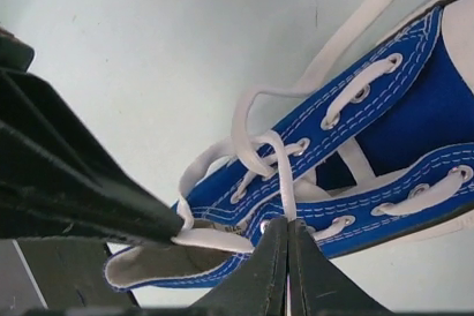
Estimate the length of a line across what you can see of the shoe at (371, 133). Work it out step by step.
Physical span ≈ 10.4 cm
Edge pixels: (339, 44), (410, 239)
Apparent span = √((410 - 339)² + (239 - 44)²) = 208 px
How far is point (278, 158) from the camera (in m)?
0.182
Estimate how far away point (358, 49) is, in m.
0.228
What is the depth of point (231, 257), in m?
0.213
